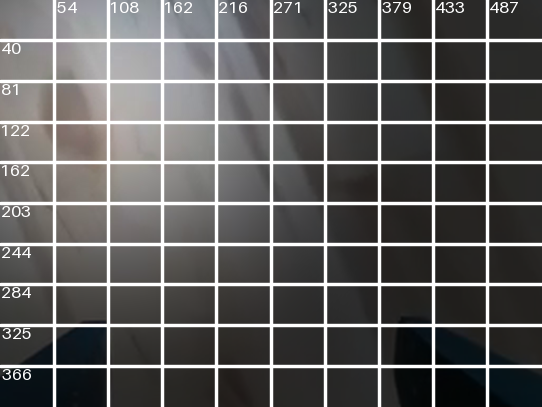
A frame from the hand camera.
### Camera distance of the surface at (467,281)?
About 0.222 meters.

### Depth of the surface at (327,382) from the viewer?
About 0.218 meters.

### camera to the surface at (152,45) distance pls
About 0.233 meters.

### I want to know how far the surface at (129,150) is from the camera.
About 0.228 meters.

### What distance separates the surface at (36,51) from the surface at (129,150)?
About 0.049 meters.

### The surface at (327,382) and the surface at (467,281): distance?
About 0.054 meters.

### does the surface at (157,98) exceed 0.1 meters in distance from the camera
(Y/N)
Y.

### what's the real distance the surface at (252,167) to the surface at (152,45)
About 0.054 meters.

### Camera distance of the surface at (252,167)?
About 0.227 meters.

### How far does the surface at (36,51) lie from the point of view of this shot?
About 0.233 meters.

